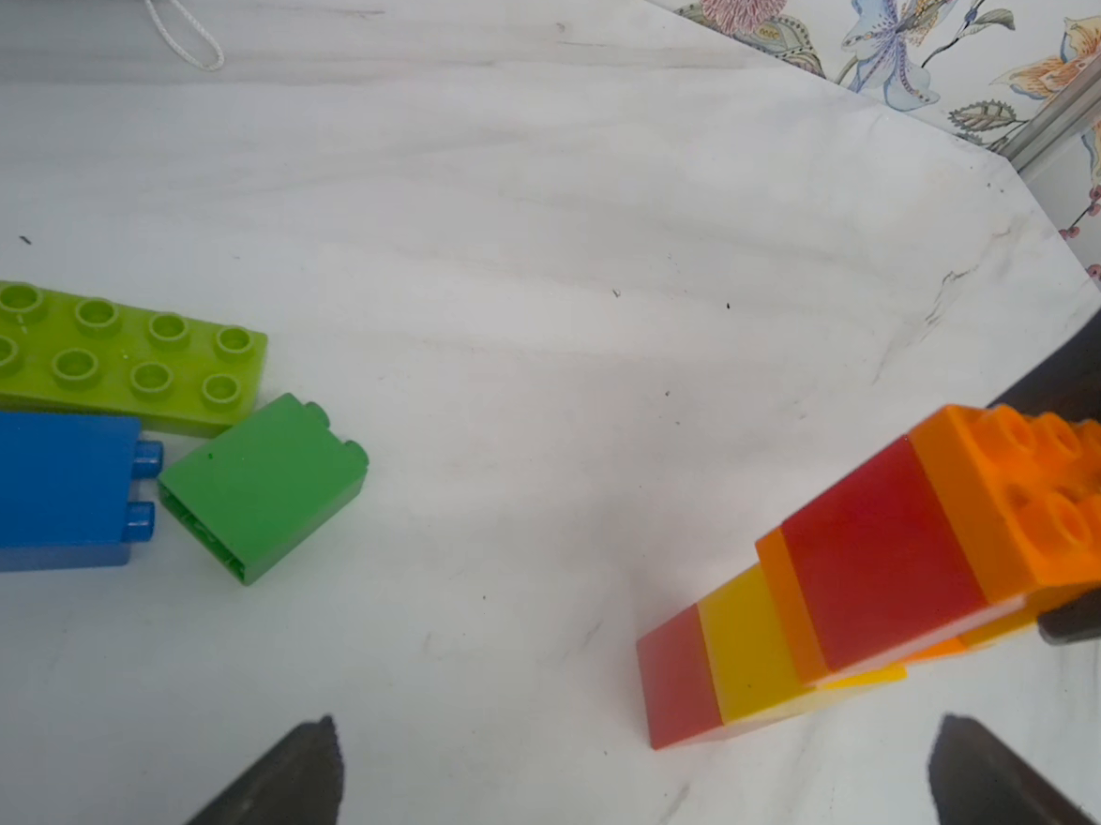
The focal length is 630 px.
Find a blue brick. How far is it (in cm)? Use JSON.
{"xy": [13, 499], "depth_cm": 13.9}
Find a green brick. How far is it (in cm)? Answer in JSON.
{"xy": [57, 351], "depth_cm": 16.3}
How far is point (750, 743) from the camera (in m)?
0.213
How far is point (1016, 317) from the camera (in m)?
0.518
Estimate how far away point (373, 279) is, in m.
0.233
